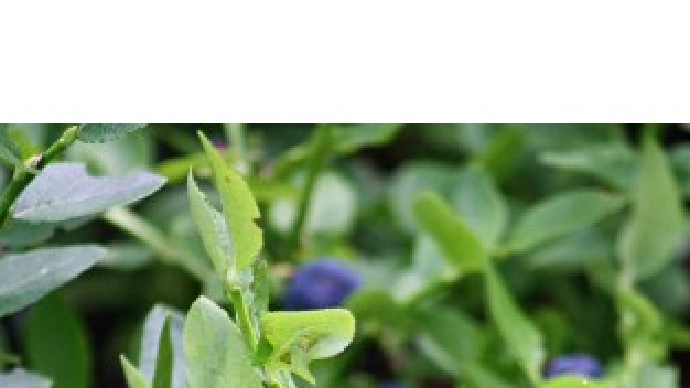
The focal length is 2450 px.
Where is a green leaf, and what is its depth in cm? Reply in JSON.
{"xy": [80, 195], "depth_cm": 25.1}
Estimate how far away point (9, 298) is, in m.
0.259
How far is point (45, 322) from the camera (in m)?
0.312
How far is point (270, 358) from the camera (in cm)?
22.1
